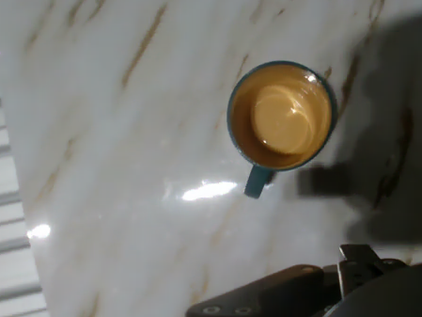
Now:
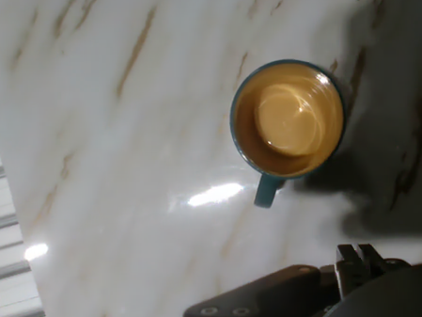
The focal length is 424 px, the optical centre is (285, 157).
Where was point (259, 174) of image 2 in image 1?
[251, 165]
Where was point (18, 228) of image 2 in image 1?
[20, 205]
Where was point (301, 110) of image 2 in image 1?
[294, 111]
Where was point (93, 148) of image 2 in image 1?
[96, 134]
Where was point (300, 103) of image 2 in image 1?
[293, 104]
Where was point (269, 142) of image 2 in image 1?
[263, 141]
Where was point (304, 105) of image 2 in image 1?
[296, 107]
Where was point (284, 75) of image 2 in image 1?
[280, 77]
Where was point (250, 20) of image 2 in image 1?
[252, 24]
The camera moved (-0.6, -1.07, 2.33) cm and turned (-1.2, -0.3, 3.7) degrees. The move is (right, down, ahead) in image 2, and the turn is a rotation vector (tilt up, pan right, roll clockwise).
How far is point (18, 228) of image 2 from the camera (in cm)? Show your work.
Match in image 1: (20, 205)
Lens distortion: small
With the camera's turn undone = (20, 205) rotated by (1.2, 0.3, -3.7) degrees = (27, 213)
Shift in y = 213 − 228 = -15 px
Pixels from centre = 213 − 157 = 56 px
Depth = (focal length × move down − pixels from centre × move ahead) / shift = (424 × (-1.07) − 56 × 2.33) / (-15) = (-453.68 − 130.48) / (-15) = -584.16 / (-15) = 38.9 cm
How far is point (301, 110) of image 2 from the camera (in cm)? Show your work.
Match in image 1: (294, 111)
Lens distortion: small
With the camera's turn undone = (294, 111) rotated by (1.2, 0.3, -3.7) degrees = (293, 101)
Shift in y = 101 − 110 = -9 px, too small to triangulate
Depth ≈ 39.5 cm
